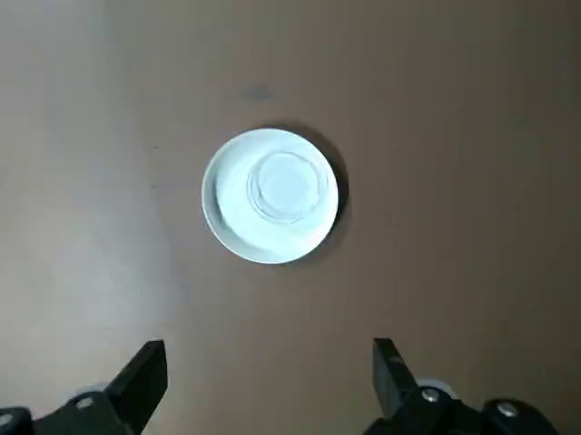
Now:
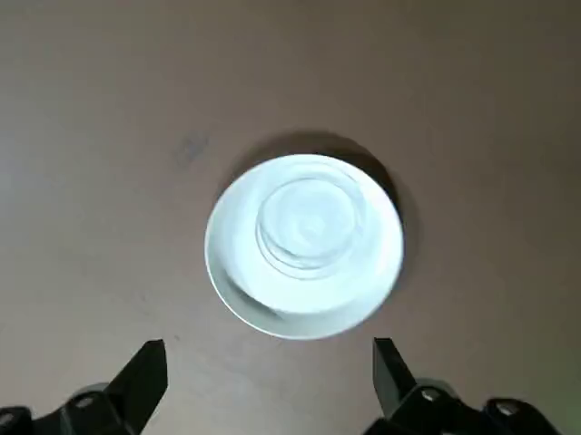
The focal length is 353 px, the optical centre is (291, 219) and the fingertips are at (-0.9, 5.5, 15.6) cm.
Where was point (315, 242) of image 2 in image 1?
[279, 199]
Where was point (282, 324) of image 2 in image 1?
[223, 235]
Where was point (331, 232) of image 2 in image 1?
[292, 201]
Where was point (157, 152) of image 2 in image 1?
[237, 80]
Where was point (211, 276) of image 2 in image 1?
[207, 171]
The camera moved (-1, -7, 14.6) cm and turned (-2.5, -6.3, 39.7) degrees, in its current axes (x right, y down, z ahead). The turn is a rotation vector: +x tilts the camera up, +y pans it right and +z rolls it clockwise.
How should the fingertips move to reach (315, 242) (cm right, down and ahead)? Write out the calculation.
Match in image 1: (279, 199)
Lens distortion: small
Without the rotation = (279, 199) rotated by (2.5, 6.3, -39.7) degrees = (300, 184)
Parallax in y = 184 - 242 = -58 px
Pixels from centre = 184 - 219 = -35 px
Depth = (focal length * move down - pixels from centre * move ahead) / parallax = (353 * (-7) - (-35) * 14.6) / (-58) = (-2471 - (-511)) / (-58) = -1960 / (-58) = 33.8 cm
Right of the camera = (x - centre x) * depth / focal length = (315 - 291) * 33.8 / 353 = 2.3 cm
Down from the camera = (y - centre y) * depth / focal length = (242 - 219) * 33.8 / 353 = 2.2 cm
From the fingertips = (right, down, depth) - fingertips = (2.3, 2.2, 33.8) - (-0.9, 5.5, 15.6) = (3.2, -3.3, 18.2) cm
Between the fingers? no
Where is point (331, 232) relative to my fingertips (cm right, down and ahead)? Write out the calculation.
Match in image 1: (292, 201)
Lens distortion: small
Without the rotation = (292, 201) rotated by (2.5, 6.3, -39.7) degrees = (311, 177)
Parallax in y = 177 - 232 = -55 px
Pixels from centre = 177 - 219 = -42 px
Depth = (focal length * move down - pixels from centre * move ahead) / parallax = (353 * (-7) - (-42) * 14.6) / (-55) = (-2471 - (-613.2)) / (-55) = -1857.8 / (-55) = 33.8 cm
Right of the camera = (x - centre x) * depth / focal length = (331 - 291) * 33.8 / 353 = 3.8 cm
Down from the camera = (y - centre y) * depth / focal length = (232 - 219) * 33.8 / 353 = 1.2 cm
From the fingertips = (right, down, depth) - fingertips = (3.8, 1.2, 33.8) - (-0.9, 5.5, 15.6) = (4.7, -4.3, 18.2) cm
Between the fingers? no
